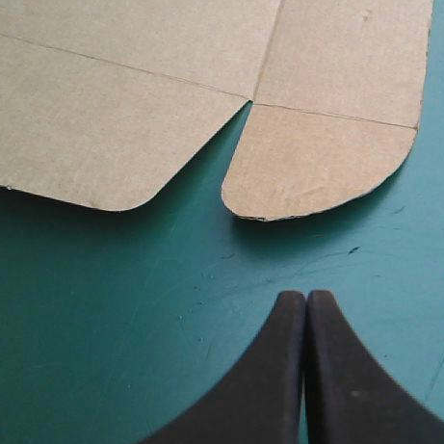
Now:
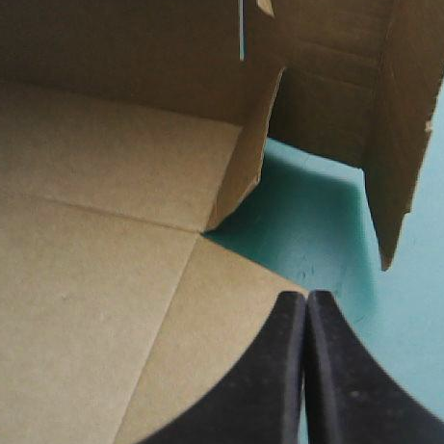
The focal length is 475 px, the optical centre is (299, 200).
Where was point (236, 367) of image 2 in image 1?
on the gripper
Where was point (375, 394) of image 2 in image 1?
on the gripper
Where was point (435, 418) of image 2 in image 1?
on the gripper
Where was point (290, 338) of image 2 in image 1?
on the gripper
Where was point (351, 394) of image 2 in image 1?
on the gripper
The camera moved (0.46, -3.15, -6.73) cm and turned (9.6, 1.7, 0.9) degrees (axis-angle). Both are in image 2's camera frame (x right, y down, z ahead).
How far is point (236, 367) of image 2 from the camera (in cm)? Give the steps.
In image 1: it moves with the camera, so can't triangulate
Estimated depth ≈ 8.3 cm
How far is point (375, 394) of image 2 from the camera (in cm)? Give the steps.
In image 1: it moves with the camera, so can't triangulate
Estimated depth ≈ 7.5 cm
